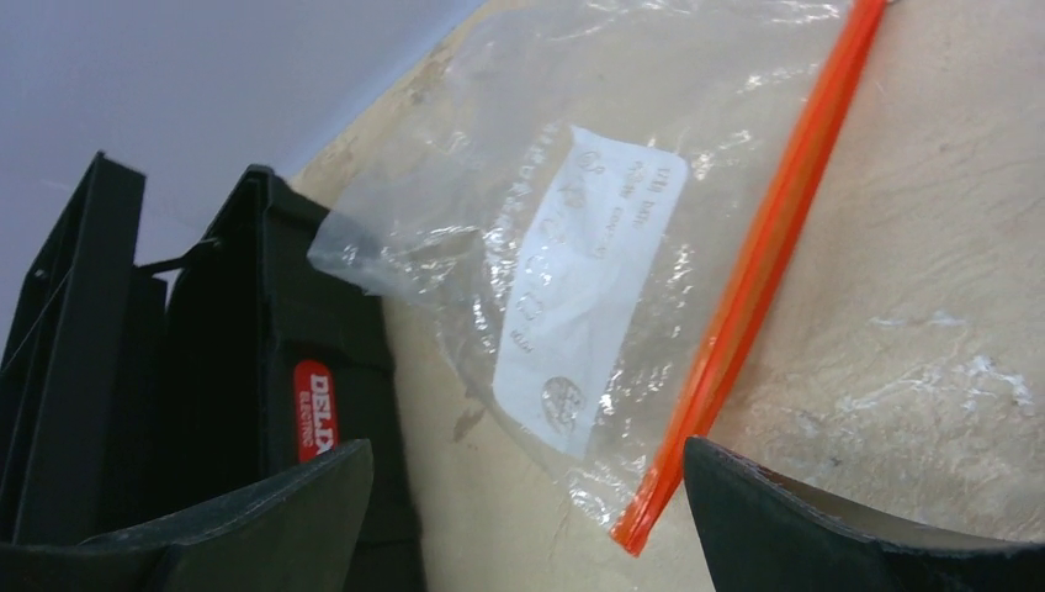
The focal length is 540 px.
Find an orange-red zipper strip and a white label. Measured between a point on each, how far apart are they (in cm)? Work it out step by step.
Orange-red zipper strip: at (778, 222), depth ≈ 20.8 cm
White label: at (611, 197), depth ≈ 21.4 cm
Difference in the image plane ≈ 6.5 cm
Depth difference = 21.4 - 20.8 = 0.6 cm
Distance = sqrt(difference in the image plane^2 + depth difference^2) = sqrt(6.5^2 + 0.6^2) = 6.5 cm
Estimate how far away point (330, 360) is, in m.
0.344
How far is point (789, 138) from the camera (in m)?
0.234
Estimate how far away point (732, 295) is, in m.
0.203
